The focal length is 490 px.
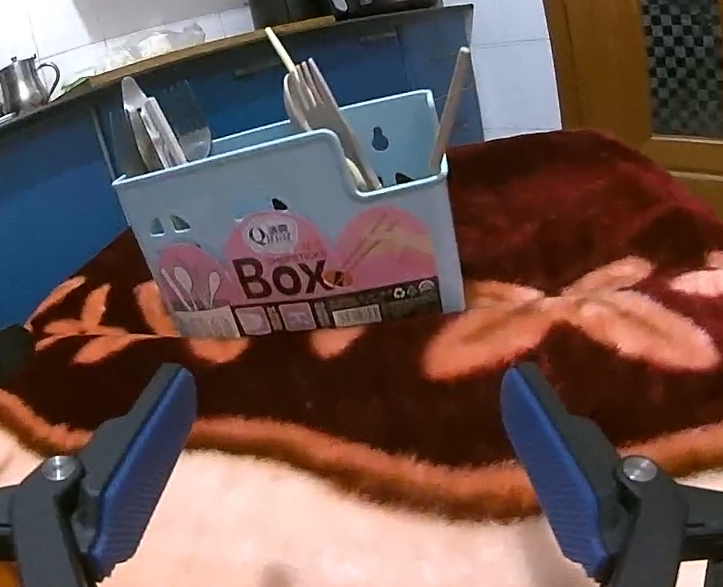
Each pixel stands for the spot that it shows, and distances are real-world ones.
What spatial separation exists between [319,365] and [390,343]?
0.037m

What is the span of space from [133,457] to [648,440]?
0.549ft

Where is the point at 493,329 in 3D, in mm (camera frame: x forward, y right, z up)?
(239, 66, -19)

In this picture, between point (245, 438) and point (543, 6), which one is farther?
point (543, 6)

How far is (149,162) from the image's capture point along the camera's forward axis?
294 mm

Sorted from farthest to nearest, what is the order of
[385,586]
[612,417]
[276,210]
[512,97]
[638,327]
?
1. [512,97]
2. [276,210]
3. [638,327]
4. [612,417]
5. [385,586]

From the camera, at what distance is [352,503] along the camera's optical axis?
0.550 feet

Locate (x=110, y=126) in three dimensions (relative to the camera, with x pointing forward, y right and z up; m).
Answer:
(0.709, -0.419, 0.271)

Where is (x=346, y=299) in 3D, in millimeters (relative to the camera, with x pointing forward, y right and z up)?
(269, -8, -3)

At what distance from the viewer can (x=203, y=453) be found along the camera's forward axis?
20.5 centimetres

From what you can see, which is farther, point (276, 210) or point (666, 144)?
point (666, 144)

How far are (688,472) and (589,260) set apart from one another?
181mm

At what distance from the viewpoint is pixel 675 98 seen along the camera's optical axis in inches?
44.91

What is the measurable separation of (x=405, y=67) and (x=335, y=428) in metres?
1.243

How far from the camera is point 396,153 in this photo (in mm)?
284

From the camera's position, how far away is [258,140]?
29.2cm

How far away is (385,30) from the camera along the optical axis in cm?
115.4

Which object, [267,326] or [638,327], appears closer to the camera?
[638,327]

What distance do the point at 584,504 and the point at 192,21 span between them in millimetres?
1538

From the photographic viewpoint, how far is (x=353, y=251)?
255 millimetres

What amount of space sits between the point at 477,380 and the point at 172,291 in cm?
18.7

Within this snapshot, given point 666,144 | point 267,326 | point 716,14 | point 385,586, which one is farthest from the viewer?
point 666,144

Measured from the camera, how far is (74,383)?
273 mm
